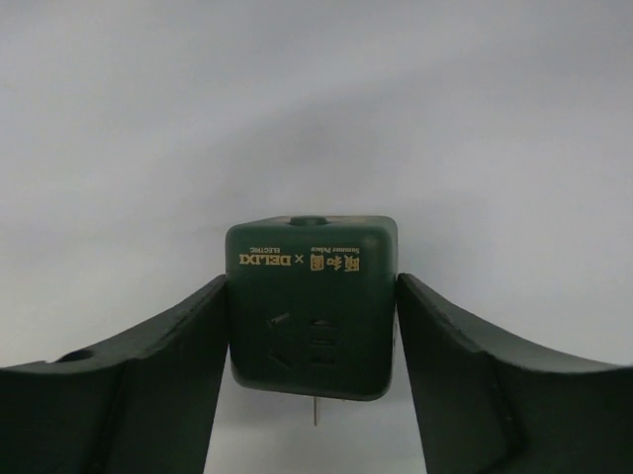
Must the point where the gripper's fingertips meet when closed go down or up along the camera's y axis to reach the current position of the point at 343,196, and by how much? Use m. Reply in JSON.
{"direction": "up", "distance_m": 0.037}

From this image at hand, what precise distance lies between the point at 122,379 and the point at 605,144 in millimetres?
172

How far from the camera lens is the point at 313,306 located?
118mm

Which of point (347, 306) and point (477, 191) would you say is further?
point (477, 191)

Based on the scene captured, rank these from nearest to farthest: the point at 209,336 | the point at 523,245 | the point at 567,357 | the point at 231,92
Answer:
the point at 567,357
the point at 209,336
the point at 523,245
the point at 231,92

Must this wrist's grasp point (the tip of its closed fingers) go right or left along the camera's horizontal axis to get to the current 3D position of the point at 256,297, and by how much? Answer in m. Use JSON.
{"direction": "left", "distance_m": 0.018}

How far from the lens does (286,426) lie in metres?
0.188

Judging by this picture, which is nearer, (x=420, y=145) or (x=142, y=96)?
(x=420, y=145)

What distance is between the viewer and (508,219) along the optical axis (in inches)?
6.07

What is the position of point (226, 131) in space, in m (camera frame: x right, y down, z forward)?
(-0.043, -0.050, 0.178)

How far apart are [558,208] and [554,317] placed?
0.044 meters

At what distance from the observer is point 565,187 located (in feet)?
0.486

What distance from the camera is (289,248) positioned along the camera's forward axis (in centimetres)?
11.8

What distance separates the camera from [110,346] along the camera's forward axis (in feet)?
0.270

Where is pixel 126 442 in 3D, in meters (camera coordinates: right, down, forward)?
(-0.034, 0.036, 0.067)

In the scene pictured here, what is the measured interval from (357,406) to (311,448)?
3.4 centimetres

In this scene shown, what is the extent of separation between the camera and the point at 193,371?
10.0 centimetres

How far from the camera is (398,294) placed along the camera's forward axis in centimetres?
14.2

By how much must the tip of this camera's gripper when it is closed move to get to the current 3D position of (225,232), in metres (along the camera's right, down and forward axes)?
(-0.043, -0.021, 0.035)

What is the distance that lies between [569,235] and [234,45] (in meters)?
0.162

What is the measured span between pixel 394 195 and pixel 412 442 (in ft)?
0.368

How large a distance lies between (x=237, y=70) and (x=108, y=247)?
0.370 feet

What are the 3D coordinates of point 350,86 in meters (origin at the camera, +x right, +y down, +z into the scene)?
(0.013, -0.065, 0.163)

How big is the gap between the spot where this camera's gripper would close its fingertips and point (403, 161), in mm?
63

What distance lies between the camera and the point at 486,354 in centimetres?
7.5

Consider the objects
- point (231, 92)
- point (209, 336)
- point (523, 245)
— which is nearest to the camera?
point (209, 336)
